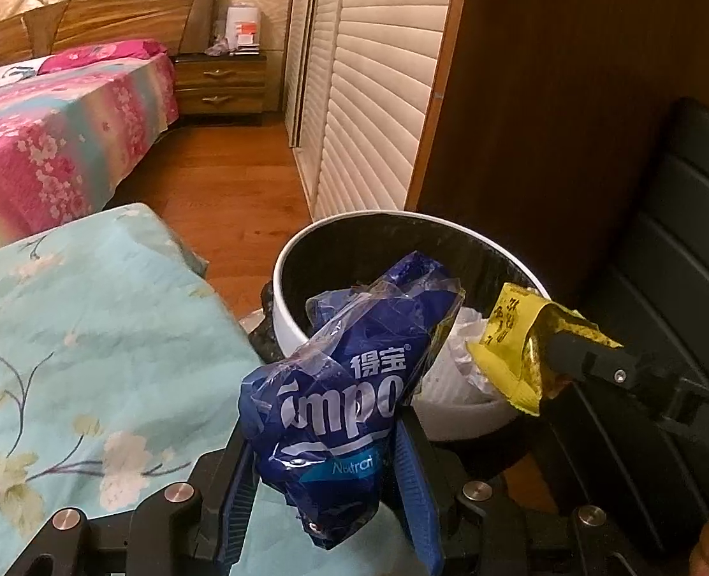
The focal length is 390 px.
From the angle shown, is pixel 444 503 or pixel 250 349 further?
pixel 250 349

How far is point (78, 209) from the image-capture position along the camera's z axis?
2.376 feet

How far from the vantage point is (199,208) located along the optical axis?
1241 mm

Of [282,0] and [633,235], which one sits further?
[282,0]

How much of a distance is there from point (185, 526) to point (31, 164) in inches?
30.98

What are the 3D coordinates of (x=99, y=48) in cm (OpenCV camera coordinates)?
(-112.0, -112.9, 133.5)

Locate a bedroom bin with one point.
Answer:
(297,322)

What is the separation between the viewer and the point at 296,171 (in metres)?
1.567

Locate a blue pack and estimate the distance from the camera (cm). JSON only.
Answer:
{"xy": [348, 397], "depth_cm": 10.1}

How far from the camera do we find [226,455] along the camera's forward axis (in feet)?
0.288

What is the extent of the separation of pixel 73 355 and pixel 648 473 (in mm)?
638

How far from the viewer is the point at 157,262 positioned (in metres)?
0.266

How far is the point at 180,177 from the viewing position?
1402mm

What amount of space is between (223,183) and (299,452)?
1.446 metres

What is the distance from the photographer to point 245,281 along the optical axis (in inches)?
39.37

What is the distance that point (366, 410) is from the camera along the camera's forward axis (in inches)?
3.99

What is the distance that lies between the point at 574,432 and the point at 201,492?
65.1cm

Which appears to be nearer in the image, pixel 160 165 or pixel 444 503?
pixel 444 503

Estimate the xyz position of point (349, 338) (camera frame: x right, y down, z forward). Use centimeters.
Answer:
(-0.1, 1.3, 10.8)
